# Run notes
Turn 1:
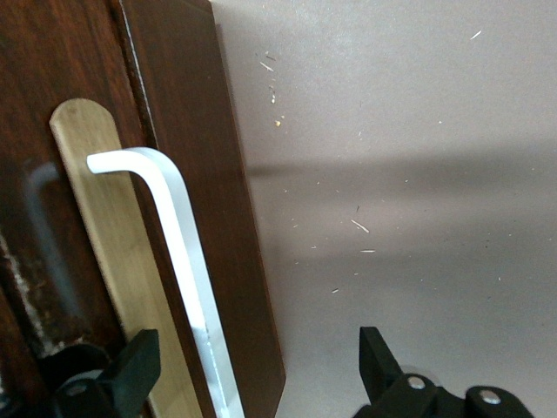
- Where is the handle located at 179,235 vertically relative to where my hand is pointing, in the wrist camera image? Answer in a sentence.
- In the gripper's own frame, the handle located at 179,235's up/down displacement from the approach line is 57 mm up.
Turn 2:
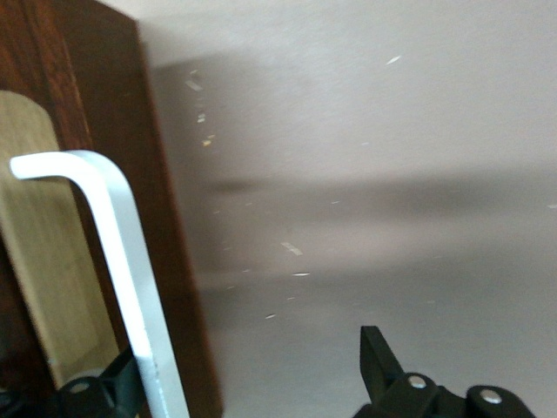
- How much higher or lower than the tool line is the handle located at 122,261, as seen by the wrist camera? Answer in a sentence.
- In the eye-in-hand camera, the up/down gap between the gripper's aim and the handle located at 122,261 is 49 mm up.
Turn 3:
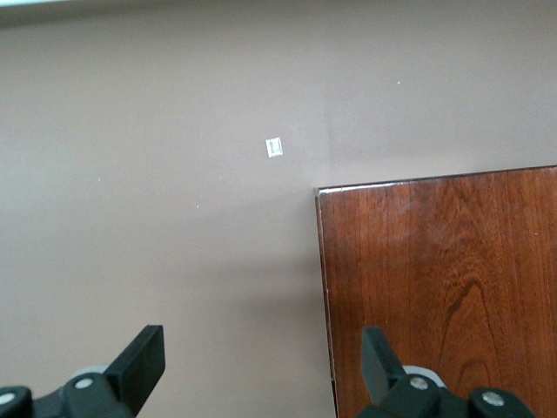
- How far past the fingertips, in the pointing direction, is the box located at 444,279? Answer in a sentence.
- The along-axis distance from the fingertips to the box located at 444,279 works out to 194 mm.
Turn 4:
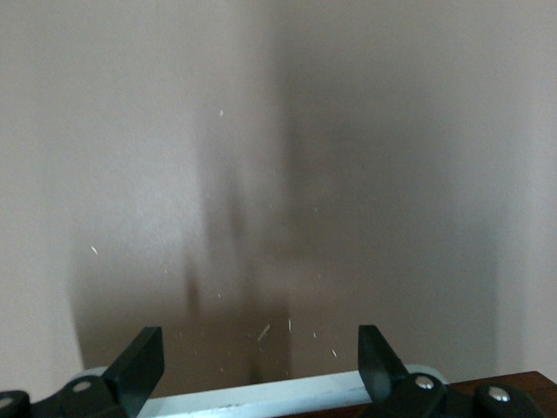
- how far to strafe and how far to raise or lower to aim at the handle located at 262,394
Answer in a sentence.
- In the wrist camera view, aligning the jaws with the handle located at 262,394 takes a move of 2 mm right and 16 mm down.
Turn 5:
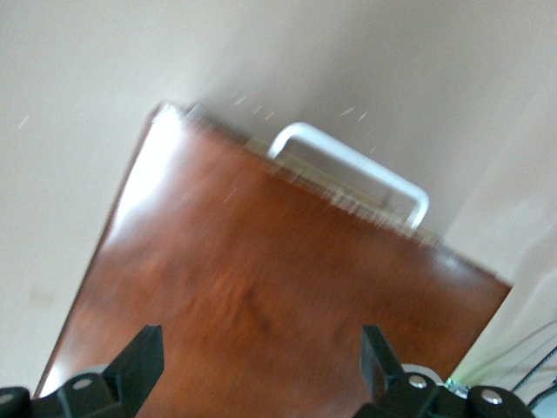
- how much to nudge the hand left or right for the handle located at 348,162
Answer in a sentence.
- Relative to the jaws, the side-to-side position of the handle located at 348,162 is 103 mm right.
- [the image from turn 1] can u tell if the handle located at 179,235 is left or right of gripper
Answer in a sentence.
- The handle located at 179,235 is positioned to the gripper's left.
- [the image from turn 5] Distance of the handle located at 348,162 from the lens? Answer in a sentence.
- The camera sees the handle located at 348,162 at a depth of 466 mm.
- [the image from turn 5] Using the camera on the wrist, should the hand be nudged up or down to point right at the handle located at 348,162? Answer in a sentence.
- Going by the hand-eye camera, the hand must shift toward the handle located at 348,162 up.
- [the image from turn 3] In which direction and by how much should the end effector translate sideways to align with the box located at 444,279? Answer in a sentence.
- Relative to the jaws, the side-to-side position of the box located at 444,279 is 185 mm right.
